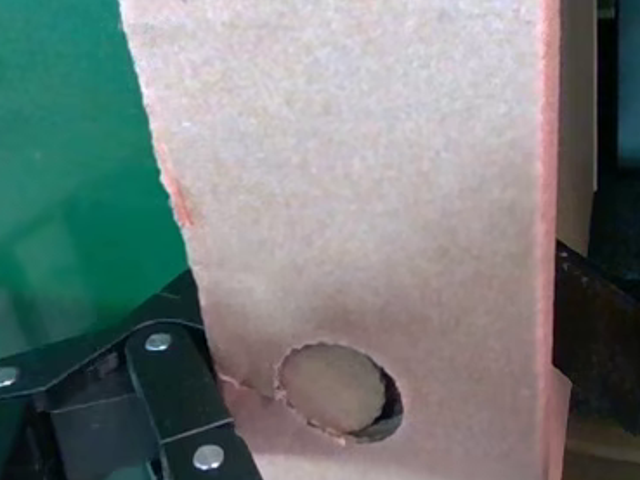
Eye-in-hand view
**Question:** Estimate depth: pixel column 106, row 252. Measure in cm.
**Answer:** 140.6

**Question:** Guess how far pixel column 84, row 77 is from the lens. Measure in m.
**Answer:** 1.183

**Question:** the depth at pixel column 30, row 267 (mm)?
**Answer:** 1516

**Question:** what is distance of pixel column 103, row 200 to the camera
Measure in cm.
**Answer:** 133.1

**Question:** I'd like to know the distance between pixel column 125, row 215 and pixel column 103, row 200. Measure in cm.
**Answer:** 4.7

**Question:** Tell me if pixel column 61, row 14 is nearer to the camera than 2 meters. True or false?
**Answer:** True

